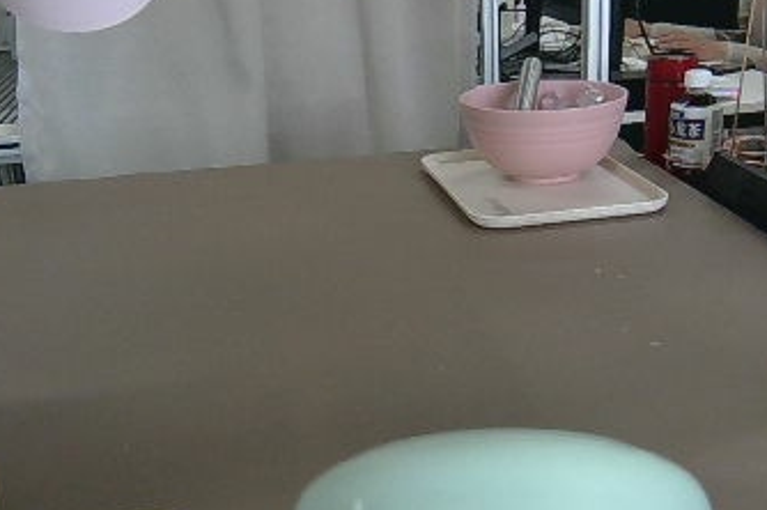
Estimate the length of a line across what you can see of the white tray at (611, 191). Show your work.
Real span ~ 25.8 cm
Edge pixels: (443, 186), (667, 198)
Span in the image = sqrt((667 - 443)**2 + (198 - 186)**2) = 224 px
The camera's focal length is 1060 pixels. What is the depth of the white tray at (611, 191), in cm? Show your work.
Depth = focal length * real span / span in the image = 1060 * 25.8 / 224 = 122.1 cm
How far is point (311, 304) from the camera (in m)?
0.92
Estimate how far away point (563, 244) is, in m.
1.04
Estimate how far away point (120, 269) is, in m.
1.03
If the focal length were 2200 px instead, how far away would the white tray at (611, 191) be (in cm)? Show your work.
Depth = focal length * real span / span in the image = 2200 * 25.8 / 224 = 253.4 cm
